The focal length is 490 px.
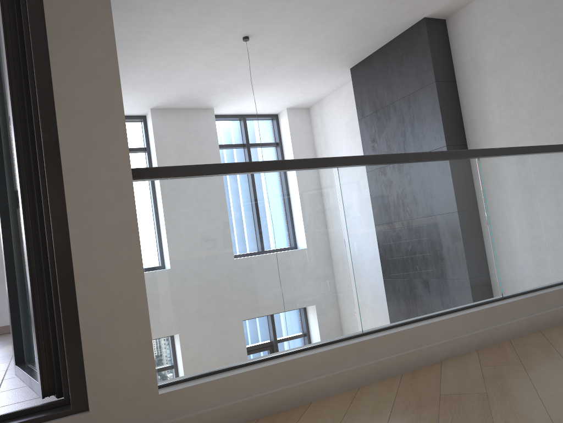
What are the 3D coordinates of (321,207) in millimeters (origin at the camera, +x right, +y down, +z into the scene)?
(200, -20, 2408)

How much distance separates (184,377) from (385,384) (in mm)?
916

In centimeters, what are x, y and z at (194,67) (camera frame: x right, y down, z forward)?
(-106, -176, 597)

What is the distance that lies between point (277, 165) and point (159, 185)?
1.84 ft

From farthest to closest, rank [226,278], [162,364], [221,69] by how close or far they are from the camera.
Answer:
[221,69]
[226,278]
[162,364]

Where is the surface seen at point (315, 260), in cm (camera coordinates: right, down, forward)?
(16, 24, 235)

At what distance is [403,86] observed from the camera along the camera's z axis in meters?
5.88

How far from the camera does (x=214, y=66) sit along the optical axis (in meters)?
6.02

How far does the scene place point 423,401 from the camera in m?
1.96

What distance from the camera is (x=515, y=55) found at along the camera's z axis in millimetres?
4864

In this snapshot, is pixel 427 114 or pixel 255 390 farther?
pixel 427 114

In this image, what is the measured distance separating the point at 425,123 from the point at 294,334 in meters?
4.05

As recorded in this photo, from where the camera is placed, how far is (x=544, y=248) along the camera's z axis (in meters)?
3.08

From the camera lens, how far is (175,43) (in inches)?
206

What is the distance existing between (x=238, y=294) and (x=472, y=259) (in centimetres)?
144

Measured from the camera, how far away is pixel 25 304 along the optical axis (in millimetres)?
2338

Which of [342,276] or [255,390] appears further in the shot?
[342,276]

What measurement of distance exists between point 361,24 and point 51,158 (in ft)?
14.5

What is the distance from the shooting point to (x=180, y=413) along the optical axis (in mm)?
1904

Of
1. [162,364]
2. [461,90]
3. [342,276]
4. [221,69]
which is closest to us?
[162,364]

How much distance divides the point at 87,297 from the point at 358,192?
1388mm

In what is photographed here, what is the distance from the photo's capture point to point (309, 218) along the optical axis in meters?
2.37
